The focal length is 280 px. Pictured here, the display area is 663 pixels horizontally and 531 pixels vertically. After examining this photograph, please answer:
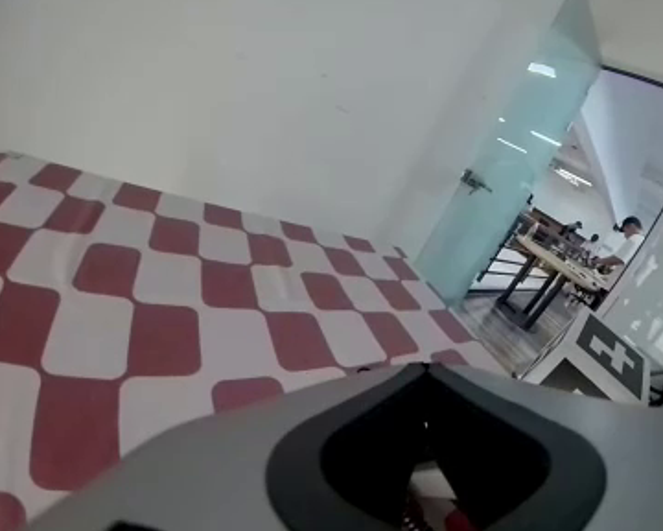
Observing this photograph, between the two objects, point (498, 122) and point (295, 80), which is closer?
point (295, 80)

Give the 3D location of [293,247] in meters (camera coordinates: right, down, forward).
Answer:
(-0.064, -0.029, 0.489)

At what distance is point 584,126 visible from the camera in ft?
5.48

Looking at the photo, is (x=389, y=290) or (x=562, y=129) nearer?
(x=389, y=290)

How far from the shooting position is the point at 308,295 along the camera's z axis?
39.8cm

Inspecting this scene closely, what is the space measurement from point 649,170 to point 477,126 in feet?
6.17

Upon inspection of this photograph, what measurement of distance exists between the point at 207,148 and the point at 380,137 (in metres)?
0.66

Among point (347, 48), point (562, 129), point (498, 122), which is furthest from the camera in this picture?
point (562, 129)

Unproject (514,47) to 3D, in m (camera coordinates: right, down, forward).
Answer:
(0.845, -1.103, 0.922)

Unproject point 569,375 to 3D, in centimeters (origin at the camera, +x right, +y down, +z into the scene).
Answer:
(12.3, 6.6, 11.2)

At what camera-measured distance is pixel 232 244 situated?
1.399 ft

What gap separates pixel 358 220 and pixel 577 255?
2.45m

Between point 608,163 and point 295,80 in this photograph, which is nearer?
point 295,80

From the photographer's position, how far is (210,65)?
2.451ft

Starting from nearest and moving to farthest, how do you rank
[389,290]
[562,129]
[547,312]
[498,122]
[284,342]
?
[284,342] → [389,290] → [498,122] → [562,129] → [547,312]

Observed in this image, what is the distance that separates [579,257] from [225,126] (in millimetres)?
3086

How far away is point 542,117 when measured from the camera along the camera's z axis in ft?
3.91

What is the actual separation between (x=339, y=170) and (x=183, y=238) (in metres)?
0.85

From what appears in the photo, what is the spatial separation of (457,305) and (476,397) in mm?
2342

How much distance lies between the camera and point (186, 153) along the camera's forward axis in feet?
2.94

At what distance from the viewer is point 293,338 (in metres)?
0.33

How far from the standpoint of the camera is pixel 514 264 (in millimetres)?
2755

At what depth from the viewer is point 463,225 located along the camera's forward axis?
1.50 metres
